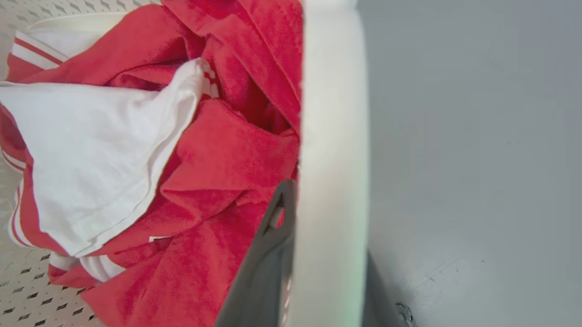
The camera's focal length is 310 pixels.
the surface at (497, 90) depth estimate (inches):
8
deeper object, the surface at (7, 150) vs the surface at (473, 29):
surface at (7, 150)
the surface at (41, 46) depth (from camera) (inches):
9
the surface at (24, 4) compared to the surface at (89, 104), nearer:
surface at (89, 104)
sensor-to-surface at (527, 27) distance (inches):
8
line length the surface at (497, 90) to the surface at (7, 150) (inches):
14
